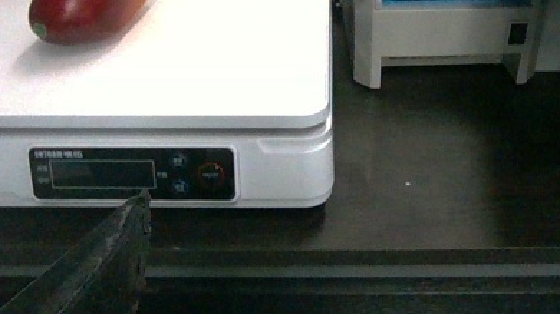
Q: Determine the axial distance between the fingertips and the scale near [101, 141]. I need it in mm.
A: About 217 mm along the axis.
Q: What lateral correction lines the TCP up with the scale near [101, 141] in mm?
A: 153 mm left, approximately.
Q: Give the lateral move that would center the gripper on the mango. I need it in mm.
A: About 182 mm left, I think.
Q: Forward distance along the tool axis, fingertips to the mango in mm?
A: Close to 309 mm.
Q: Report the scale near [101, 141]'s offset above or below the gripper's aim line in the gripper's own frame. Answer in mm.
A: Move 144 mm down.
